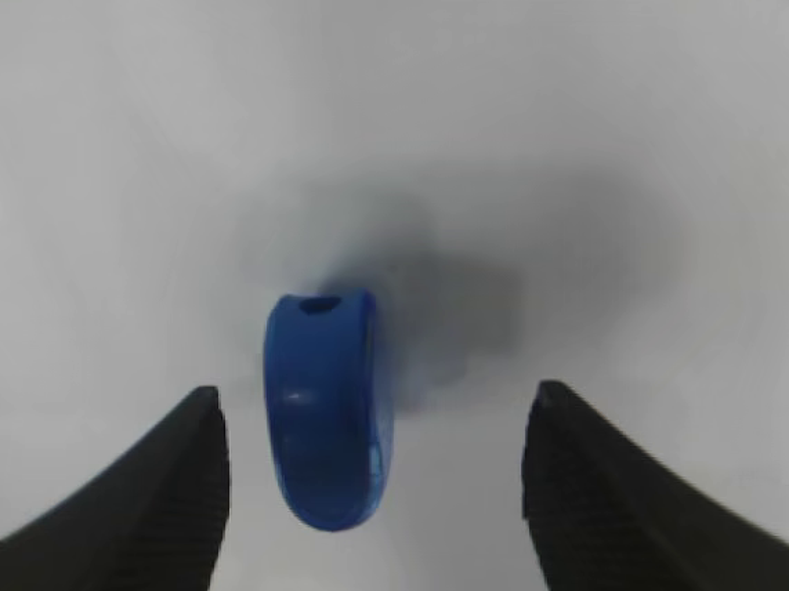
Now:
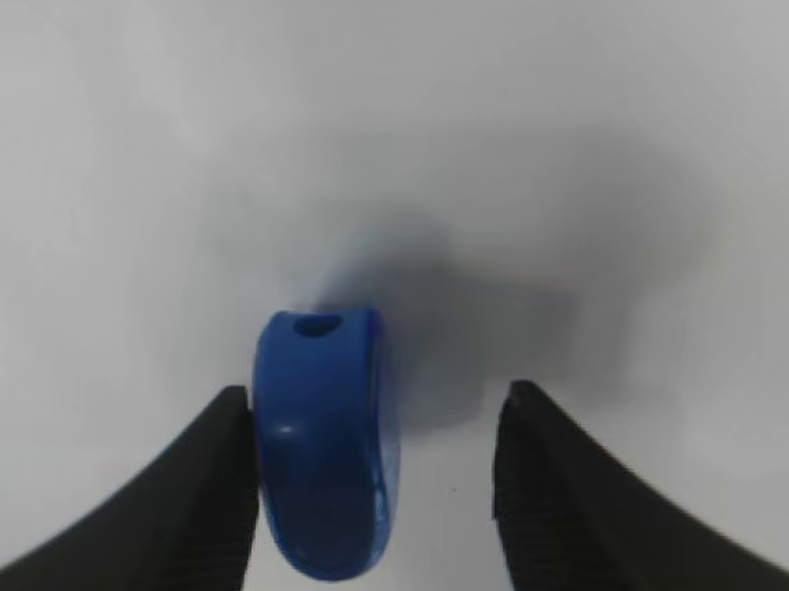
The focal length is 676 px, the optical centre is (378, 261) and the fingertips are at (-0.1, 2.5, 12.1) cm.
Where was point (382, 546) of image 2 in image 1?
[378, 495]
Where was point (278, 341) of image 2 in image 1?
[285, 319]
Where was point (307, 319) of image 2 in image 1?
[310, 300]
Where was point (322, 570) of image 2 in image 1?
[324, 519]
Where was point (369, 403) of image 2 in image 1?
[365, 372]
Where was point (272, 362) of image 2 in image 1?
[280, 337]
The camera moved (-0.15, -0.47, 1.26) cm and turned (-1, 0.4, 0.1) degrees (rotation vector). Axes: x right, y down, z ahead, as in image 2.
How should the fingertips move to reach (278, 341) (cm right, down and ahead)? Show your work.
Match in image 1: (285, 319)
Lens distortion: small
Corrected for the turn = (285, 319) rotated by (1, -0.4, -0.1) degrees = (280, 307)
Disparity in y = 307 - 341 = -34 px
Pixels from centre = 307 - 261 = 46 px
Depth = (focal length · move down - pixels from centre · move ahead) / disparity = (676 · (-0.47) - 46 · 1.26) / (-34) = (-317.72 - 57.96) / (-34) = -375.68 / (-34) = 11.0 cm
Right of the camera = (x - centre x) · depth / focal length = (278 - 378) · 11.0 / 676 = -1.6 cm
Down from the camera = (y - centre y) · depth / focal length = (341 - 261) · 11.0 / 676 = 1.3 cm
From the fingertips = (right, down, depth) - fingertips = (-1.6, 1.3, 11.0) - (-0.1, 2.5, 12.1) = (-1.5, -1.2, -1.1) cm
Would the fingertips close on that exact spot? maybe
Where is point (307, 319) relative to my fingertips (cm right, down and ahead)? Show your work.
Match in image 1: (310, 300)
Lens distortion: small
Corrected for the turn = (310, 300) rotated by (1, -0.4, -0.1) degrees = (305, 288)
Disparity in y = 288 - 319 = -31 px
Pixels from centre = 288 - 261 = 27 px
Depth = (focal length · move down - pixels from centre · move ahead) / disparity = (676 · (-0.47) - 27 · 1.26) / (-31) = (-317.72 - 34.02) / (-31) = -351.74 / (-31) = 11.3 cm
Right of the camera = (x - centre x) · depth / focal length = (307 - 378) · 11.3 / 676 = -1.2 cm
Down from the camera = (y - centre y) · depth / focal length = (319 - 261) · 11.3 / 676 = 1.0 cm
From the fingertips = (right, down, depth) - fingertips = (-1.2, 1.0, 11.3) - (-0.1, 2.5, 12.1) = (-1.1, -1.5, -0.8) cm
Would the fingertips close on that exact spot? maybe
